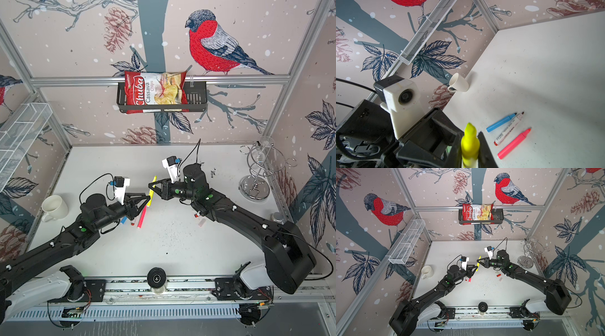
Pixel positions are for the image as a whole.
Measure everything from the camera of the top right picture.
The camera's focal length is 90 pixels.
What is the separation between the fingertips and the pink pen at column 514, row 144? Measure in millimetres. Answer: 239mm
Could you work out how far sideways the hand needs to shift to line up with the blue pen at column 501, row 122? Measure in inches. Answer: 4.1in to the right
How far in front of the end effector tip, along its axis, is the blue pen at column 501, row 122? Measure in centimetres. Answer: 17.1cm
